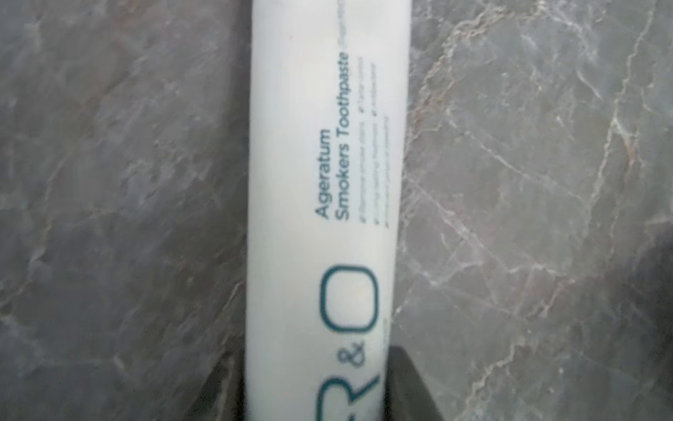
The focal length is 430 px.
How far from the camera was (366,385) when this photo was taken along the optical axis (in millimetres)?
87

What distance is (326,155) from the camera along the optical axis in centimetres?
8.9

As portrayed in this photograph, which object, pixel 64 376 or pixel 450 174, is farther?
pixel 450 174

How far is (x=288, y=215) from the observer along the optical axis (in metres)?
0.09

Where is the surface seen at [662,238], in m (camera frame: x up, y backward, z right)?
(-0.007, -0.138, 0.097)

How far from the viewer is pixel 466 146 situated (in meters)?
0.12

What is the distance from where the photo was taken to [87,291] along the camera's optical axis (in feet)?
0.28

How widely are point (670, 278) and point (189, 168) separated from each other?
14.1cm

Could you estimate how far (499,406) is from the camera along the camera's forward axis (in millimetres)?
118

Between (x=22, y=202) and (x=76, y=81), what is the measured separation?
2.6 centimetres

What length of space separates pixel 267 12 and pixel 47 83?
0.05 m

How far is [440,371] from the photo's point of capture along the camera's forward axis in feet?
0.37

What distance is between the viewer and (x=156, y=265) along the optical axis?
91mm

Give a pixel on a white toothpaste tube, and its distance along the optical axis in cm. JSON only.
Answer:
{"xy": [327, 103], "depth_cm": 9.0}

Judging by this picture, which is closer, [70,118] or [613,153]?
[70,118]

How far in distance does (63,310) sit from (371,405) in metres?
0.06

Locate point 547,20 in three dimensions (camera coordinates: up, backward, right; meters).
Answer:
(0.055, -0.128, 0.064)

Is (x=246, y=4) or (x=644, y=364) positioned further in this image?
(x=644, y=364)
